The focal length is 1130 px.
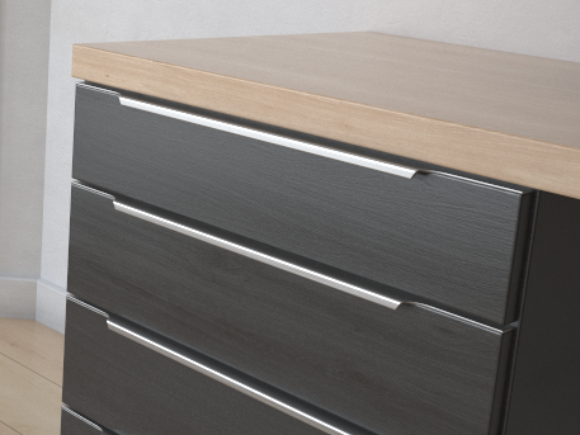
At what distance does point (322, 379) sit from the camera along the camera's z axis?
117cm

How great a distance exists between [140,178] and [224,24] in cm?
76

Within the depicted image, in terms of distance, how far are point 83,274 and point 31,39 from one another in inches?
42.3

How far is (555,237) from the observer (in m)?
1.04

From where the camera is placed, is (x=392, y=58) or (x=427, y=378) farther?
(x=392, y=58)

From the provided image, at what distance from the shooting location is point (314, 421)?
1.17 m

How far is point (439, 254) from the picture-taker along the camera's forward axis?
3.45 feet

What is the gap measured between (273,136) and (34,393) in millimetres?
1165

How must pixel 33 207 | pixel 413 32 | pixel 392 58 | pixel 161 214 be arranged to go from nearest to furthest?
pixel 161 214
pixel 392 58
pixel 413 32
pixel 33 207

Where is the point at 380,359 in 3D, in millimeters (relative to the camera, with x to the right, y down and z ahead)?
(86, 138, 1116)

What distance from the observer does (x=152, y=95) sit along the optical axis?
128 centimetres

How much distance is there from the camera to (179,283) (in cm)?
129

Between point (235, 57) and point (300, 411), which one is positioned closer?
point (300, 411)

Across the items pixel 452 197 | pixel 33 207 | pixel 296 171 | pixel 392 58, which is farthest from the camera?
pixel 33 207

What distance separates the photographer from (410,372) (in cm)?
109

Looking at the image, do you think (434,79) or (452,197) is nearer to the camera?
(452,197)

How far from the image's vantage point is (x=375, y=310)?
1.11 m

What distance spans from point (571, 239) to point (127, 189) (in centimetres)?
52

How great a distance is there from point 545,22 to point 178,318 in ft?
2.27

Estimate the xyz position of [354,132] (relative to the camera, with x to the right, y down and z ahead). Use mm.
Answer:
(62, -82, 1097)

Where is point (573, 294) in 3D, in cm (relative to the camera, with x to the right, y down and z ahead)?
(26, 7, 110)

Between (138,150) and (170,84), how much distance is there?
0.32 feet

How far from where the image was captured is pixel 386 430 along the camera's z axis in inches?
44.2
